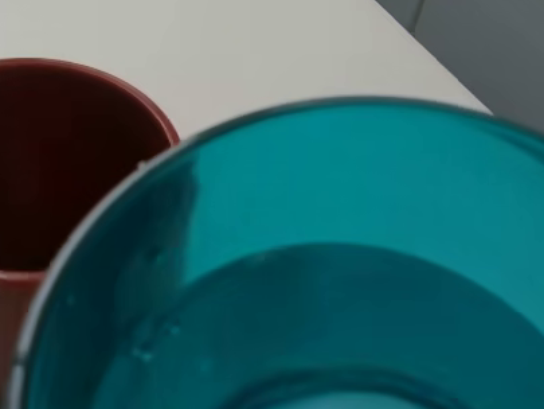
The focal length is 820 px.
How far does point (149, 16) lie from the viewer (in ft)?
1.36

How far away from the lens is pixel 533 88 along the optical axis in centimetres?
50.2

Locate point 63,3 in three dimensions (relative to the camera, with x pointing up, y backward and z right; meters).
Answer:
(0.097, -0.409, -0.100)

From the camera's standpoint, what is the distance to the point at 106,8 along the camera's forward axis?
0.41 metres

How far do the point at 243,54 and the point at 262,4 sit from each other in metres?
0.04

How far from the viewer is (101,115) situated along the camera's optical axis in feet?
0.90

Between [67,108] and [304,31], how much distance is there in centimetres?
18.3

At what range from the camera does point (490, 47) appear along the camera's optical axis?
0.52 meters

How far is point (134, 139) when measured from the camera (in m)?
0.27

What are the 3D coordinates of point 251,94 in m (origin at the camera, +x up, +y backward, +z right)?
(0.052, -0.392, -0.010)

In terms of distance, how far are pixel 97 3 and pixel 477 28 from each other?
0.24 meters

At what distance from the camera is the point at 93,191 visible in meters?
0.30

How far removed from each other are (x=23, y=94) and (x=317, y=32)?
197 millimetres

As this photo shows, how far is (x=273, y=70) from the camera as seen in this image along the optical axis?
40.4 centimetres

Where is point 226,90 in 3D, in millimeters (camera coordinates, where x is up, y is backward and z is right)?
(54, -391, -22)

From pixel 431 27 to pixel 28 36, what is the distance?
27.3 cm

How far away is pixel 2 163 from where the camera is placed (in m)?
0.28

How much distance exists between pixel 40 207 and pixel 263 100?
127 mm
